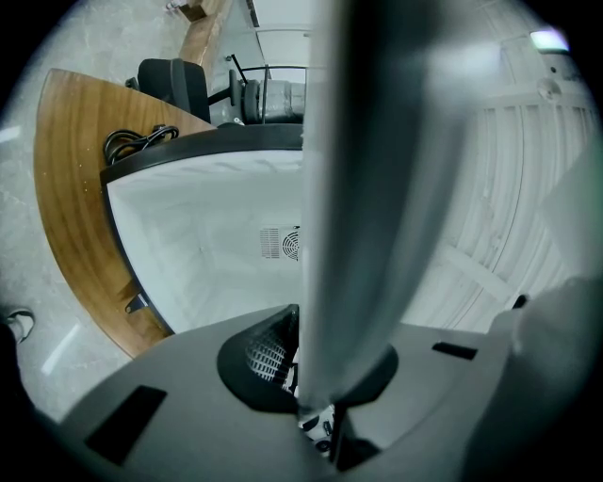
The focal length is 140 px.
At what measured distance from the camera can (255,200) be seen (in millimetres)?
312

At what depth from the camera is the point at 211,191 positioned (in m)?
0.29

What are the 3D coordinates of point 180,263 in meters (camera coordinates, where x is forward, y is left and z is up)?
(0.244, 0.257, -0.050)

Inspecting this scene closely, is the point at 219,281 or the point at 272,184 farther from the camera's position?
the point at 219,281

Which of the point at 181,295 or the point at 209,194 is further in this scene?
the point at 209,194

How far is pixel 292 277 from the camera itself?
0.41 meters

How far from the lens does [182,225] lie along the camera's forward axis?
0.826 ft

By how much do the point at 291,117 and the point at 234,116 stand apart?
730 millimetres

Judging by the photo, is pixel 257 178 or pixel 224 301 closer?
pixel 257 178

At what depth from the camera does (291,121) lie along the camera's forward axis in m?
1.50

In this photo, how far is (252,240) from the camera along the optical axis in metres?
0.35

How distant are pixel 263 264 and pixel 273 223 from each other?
4.81 inches

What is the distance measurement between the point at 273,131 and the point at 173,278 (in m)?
0.31

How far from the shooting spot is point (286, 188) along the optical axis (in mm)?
306

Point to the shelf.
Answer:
(377, 187)

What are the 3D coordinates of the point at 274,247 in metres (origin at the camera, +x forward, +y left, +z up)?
(0.363, 0.072, -0.020)

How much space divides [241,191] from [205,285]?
27.4 cm

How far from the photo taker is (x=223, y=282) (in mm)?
399
